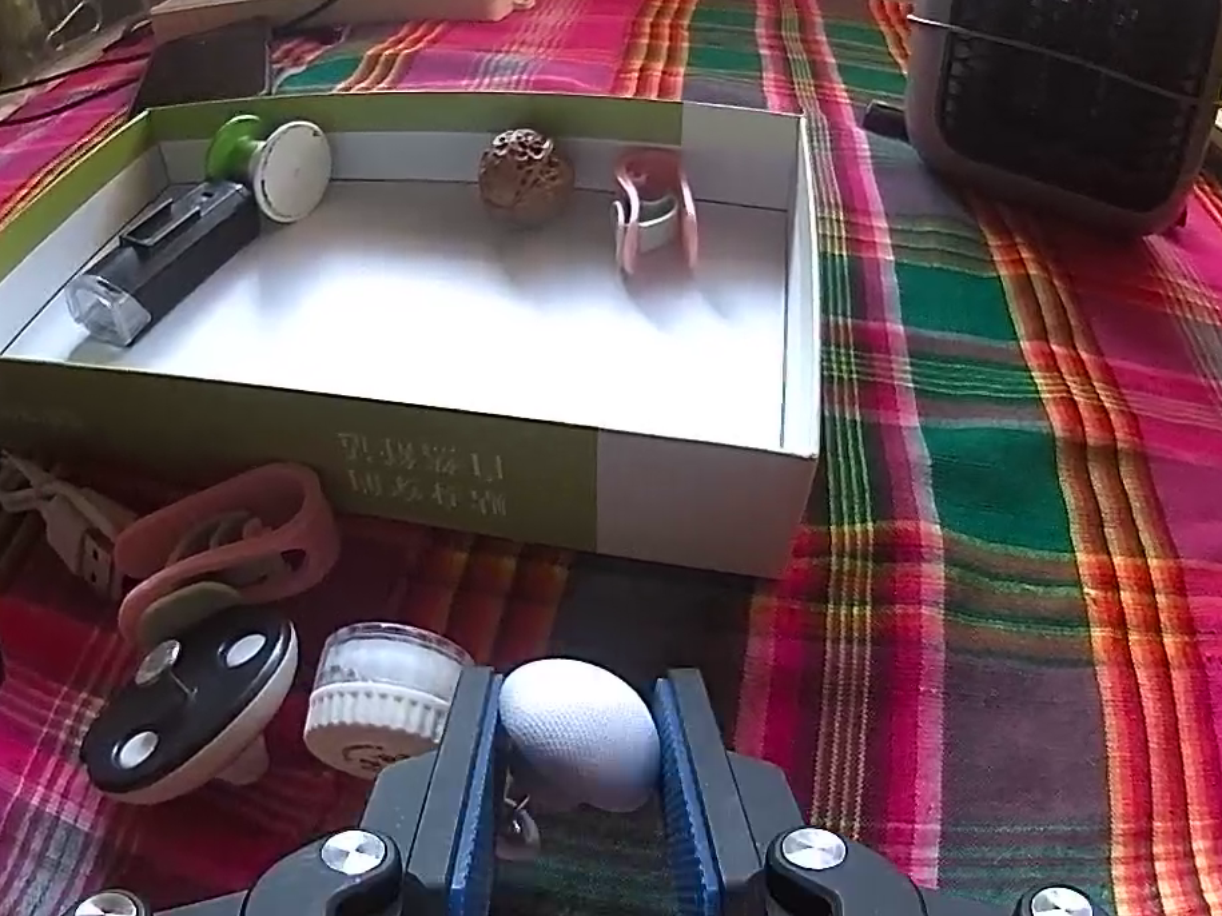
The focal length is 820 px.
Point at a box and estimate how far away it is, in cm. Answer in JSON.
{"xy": [461, 371], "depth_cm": 20.3}
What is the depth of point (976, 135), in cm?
24.6
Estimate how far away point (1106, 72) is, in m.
0.20
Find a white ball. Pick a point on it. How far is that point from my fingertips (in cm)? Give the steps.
Where the fingertips would meet: at (578, 713), depth ~ 12.9 cm
White ball: at (580, 733), depth ~ 10.7 cm
Forward = object depth - fingertip depth = 10.7 - 12.9 = -2.2 cm
Right of the fingertips ~ 0.0 cm
Down from the fingertips ~ -0.3 cm
Straight-line distance = sqrt(forward**2 + right**2 + down**2) = sqrt((-2.2)**2 + 0.0**2 + (-0.3)**2) = 2.2 cm
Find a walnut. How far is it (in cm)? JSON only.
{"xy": [528, 179], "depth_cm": 22.7}
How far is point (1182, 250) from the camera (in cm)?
25.2
